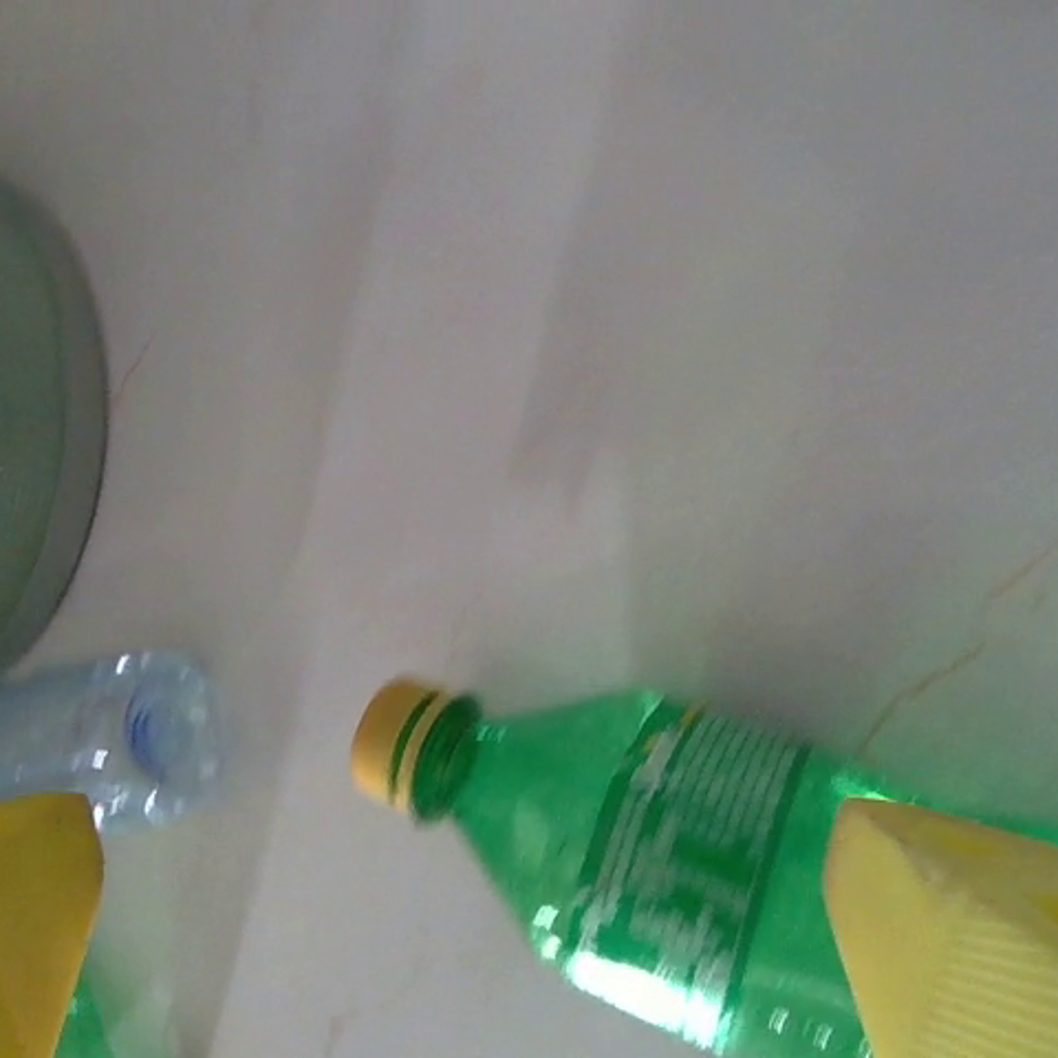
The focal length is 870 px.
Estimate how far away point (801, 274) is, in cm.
19.9
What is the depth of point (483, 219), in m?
0.236
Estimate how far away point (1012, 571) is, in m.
0.179
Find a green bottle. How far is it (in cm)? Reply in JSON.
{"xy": [649, 832], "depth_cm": 15.5}
